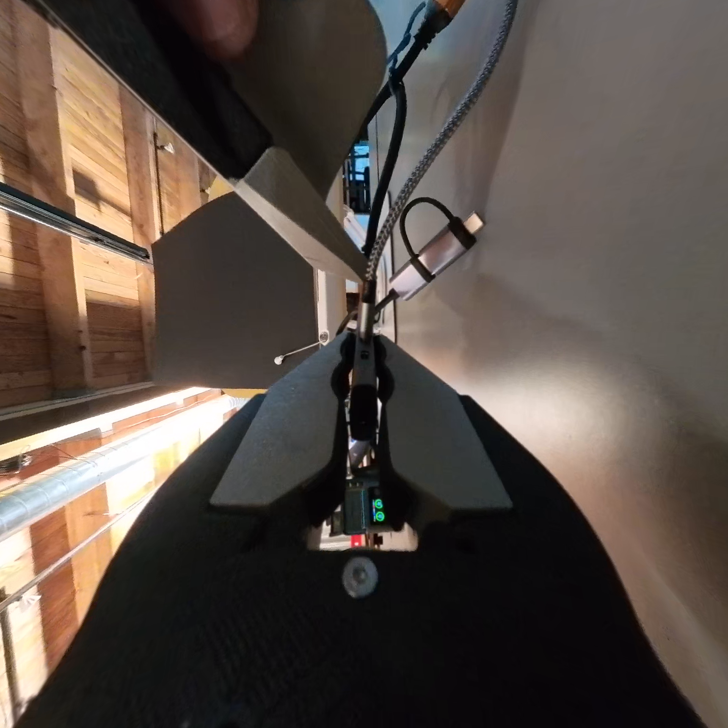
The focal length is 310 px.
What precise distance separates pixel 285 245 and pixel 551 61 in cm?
34.7

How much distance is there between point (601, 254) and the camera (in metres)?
0.078

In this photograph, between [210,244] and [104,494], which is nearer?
[210,244]

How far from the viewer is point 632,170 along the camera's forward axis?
2.70 inches

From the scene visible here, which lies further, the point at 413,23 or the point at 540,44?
the point at 413,23

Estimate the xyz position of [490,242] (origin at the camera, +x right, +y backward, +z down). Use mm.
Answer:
(57, -136, -54)

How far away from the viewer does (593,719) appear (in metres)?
0.037

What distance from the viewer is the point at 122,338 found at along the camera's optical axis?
3602 millimetres

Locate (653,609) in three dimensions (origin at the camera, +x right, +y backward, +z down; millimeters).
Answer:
(65, -68, 55)

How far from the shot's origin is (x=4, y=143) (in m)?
2.416

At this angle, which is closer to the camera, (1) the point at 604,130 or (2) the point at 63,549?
(1) the point at 604,130

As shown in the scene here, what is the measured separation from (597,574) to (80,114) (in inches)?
197.39

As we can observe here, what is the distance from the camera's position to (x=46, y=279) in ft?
8.747

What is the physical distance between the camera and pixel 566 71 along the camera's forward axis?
0.285 feet

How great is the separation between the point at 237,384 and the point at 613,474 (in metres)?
0.448

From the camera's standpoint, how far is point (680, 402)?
0.061 meters

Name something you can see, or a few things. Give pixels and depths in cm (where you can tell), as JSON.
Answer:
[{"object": "hub", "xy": [363, 393], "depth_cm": 9.5}, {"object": "braided grey cable", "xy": [445, 130]}]

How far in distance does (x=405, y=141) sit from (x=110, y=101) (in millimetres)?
5291
